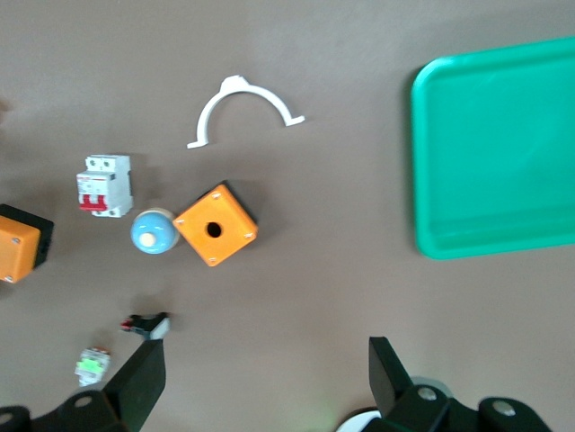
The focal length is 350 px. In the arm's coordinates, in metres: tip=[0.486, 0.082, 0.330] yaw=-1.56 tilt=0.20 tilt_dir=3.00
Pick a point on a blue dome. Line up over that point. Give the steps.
Blue dome: pixel (151, 230)
Going straight down, the gripper lands at: (286, 186)
Error right in the image ≈ -0.180 m
Error up in the image ≈ -0.049 m
Image right, in the arm's axes = (cos(yaw), sin(yaw)) = (cos(-1.56), sin(-1.56)) = (0.011, -1.000)
Image up, in the arm's axes = (-sin(yaw), cos(yaw)) = (1.000, 0.011)
Move = error right × image right + error up × image up = -0.180 × (0.011, -1.000) + (-0.049) × (1.000, 0.011) = (-0.051, 0.179) m
New position = tip + move = (0.486, 0.082) + (-0.051, 0.179) = (0.435, 0.261) m
Length of the move = √((-0.051)² + 0.179²) = 0.186 m
Lined up to begin with (within 0.02 m)? 0.186 ≥ 0.02, so no
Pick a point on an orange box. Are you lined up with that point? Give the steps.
Orange box: pixel (216, 226)
Going straight down, the gripper lands at: (286, 186)
Error right in the image ≈ -0.088 m
Error up in the image ≈ -0.040 m
Image right, in the arm's axes = (cos(yaw), sin(yaw)) = (cos(-1.56), sin(-1.56)) = (0.011, -1.000)
Image up, in the arm's axes = (-sin(yaw), cos(yaw)) = (1.000, 0.011)
Move = error right × image right + error up × image up = -0.088 × (0.011, -1.000) + (-0.040) × (1.000, 0.011) = (-0.041, 0.088) m
New position = tip + move = (0.486, 0.082) + (-0.041, 0.088) = (0.445, 0.170) m
Length of the move = √((-0.041)² + 0.088²) = 0.097 m
Lined up (within 0.02 m)? 0.097 ≥ 0.02, so no
